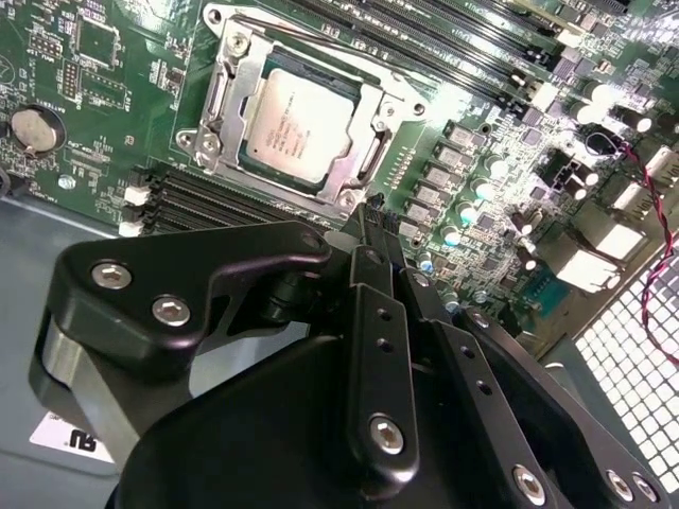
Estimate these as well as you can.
farthest of the cover at 220,102 and the surface at 372,446 = the cover at 220,102
depth to the cpu at 302,121 = 7 inches
the surface at 303,391 or the surface at 549,274 nearer camera = the surface at 303,391
